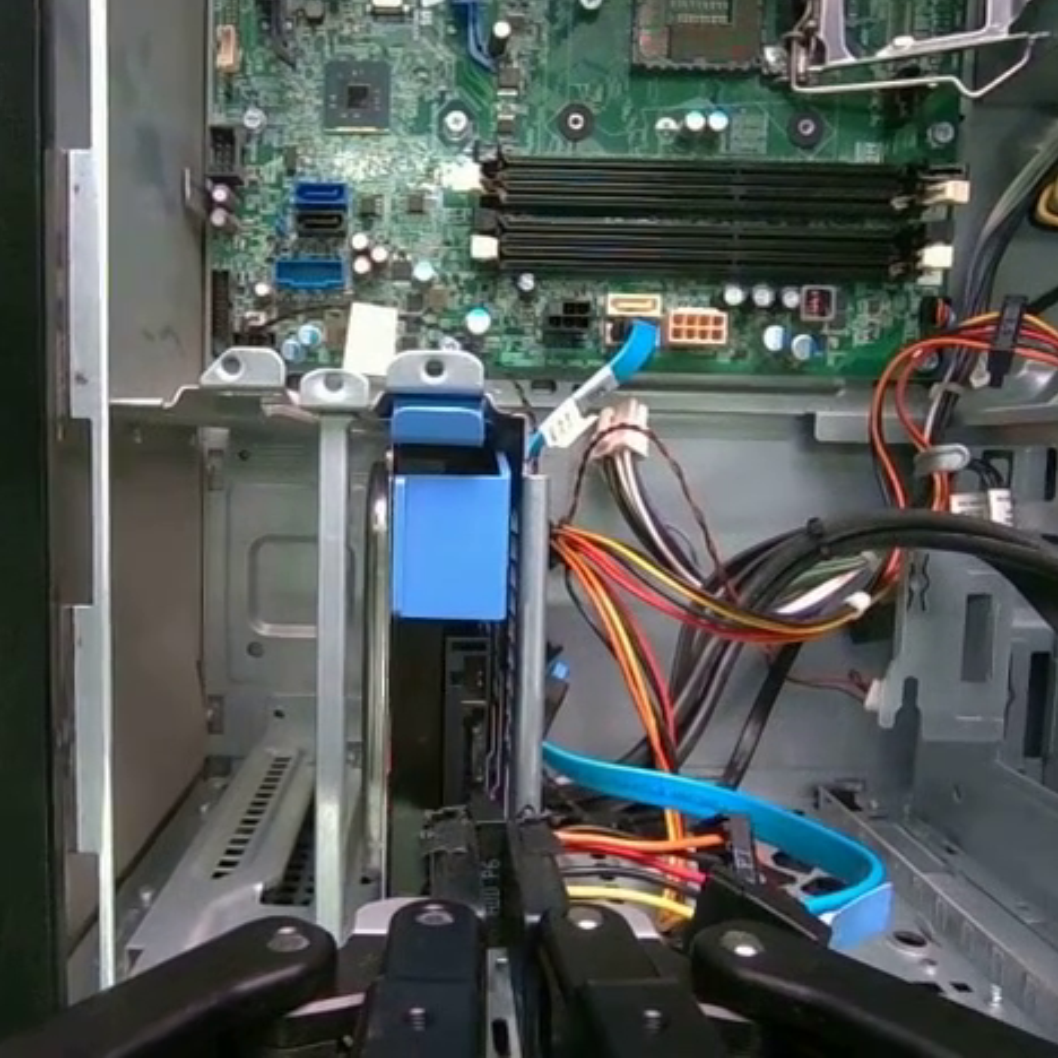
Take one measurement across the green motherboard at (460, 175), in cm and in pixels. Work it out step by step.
True size ≈ 22.4 cm
Edges: (209, 175), (918, 175)
Size in the image = 918 − 209 = 709 px
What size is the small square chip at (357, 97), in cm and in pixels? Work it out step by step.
True size ≈ 2.1 cm
Edges: (357, 62), (357, 129)
Size in the image = 129 − 62 = 67 px
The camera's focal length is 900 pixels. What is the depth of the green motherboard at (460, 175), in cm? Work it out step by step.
Distance from the camera = focal length × true size / size in the image = 900 × 22.4 / 709 = 28.4 cm
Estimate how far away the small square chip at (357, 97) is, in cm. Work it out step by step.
Distance from the camera = focal length × true size / size in the image = 900 × 2.1 / 67 = 28.2 cm
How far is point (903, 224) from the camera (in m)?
0.285
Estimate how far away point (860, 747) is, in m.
0.318
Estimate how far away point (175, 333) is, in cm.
26.4
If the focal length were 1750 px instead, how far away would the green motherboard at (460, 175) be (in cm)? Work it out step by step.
Distance from the camera = focal length × true size / size in the image = 1750 × 22.4 / 709 = 55.3 cm
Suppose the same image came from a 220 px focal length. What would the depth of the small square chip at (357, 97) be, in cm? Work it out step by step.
Distance from the camera = focal length × true size / size in the image = 220 × 2.1 / 67 = 6.9 cm
